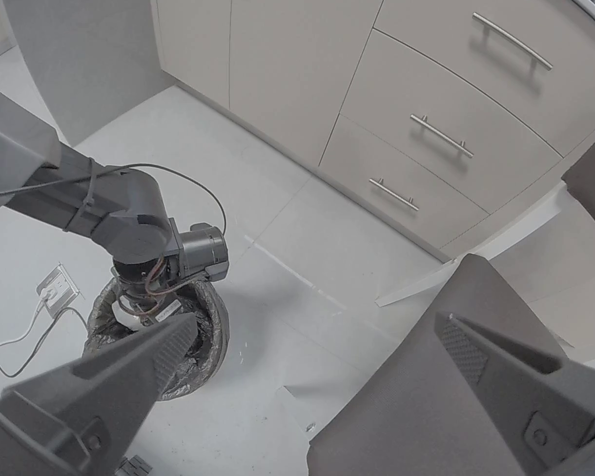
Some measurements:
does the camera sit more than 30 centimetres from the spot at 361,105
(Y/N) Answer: Y
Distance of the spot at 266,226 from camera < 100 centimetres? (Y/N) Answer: Y
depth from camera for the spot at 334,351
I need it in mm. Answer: Looks like 668 millimetres.
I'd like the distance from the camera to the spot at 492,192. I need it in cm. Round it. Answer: Somewhere near 47 centimetres.
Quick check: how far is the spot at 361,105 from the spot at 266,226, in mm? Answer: Approximately 448 millimetres.
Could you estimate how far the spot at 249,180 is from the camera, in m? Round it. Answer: The spot at 249,180 sits about 0.83 metres away.
